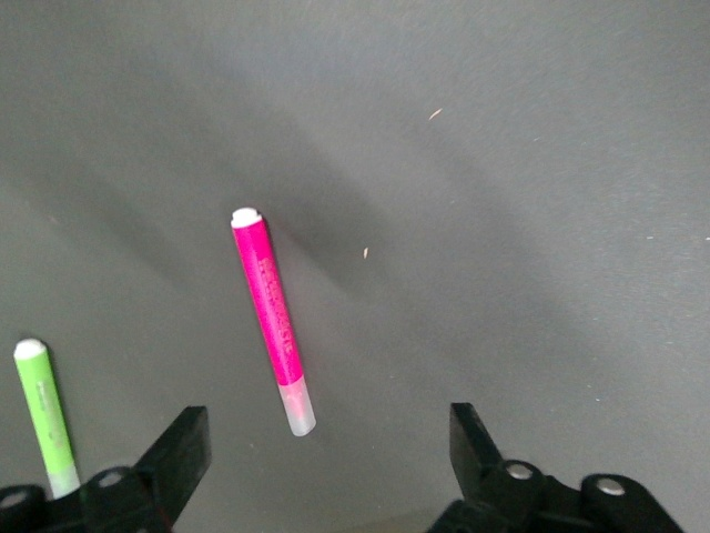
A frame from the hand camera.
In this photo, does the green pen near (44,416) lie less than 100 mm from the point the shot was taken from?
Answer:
no
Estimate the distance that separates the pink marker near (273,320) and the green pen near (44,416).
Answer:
175 mm
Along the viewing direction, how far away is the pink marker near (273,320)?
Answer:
226 mm
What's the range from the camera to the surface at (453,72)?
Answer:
180 mm
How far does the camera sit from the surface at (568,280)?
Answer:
207 mm
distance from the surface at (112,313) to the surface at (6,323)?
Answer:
75 mm
